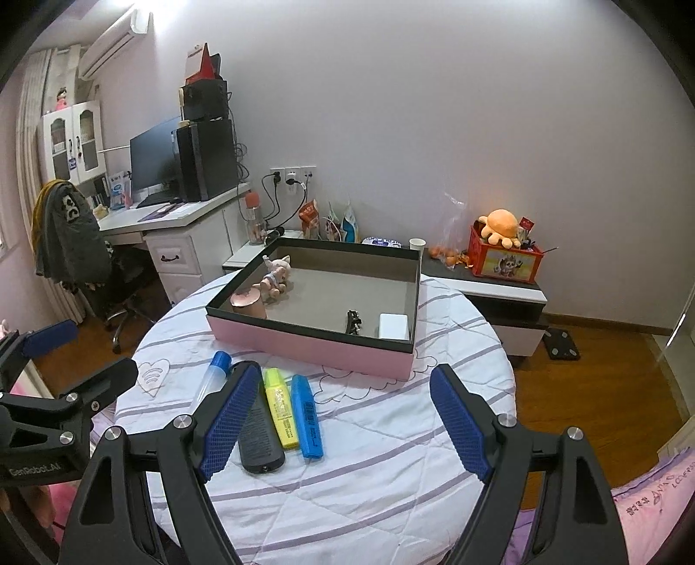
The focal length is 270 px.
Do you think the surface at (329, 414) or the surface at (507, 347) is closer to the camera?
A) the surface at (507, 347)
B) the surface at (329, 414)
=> B)
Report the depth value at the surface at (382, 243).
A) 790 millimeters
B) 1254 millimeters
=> B)
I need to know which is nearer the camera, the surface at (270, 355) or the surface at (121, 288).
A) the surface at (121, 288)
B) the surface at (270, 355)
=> B)
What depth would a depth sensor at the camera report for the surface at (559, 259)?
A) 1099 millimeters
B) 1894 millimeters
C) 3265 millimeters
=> A)
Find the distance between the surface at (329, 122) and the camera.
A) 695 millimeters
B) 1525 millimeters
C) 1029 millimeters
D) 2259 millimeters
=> C)
